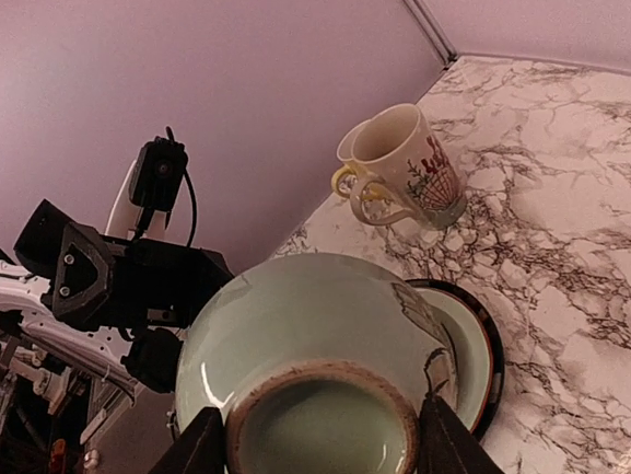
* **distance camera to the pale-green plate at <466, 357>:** 302mm
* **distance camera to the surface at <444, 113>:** 584mm
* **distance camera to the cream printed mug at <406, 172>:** 381mm
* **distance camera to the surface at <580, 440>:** 215mm
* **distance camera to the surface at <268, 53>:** 602mm
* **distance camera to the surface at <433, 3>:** 612mm
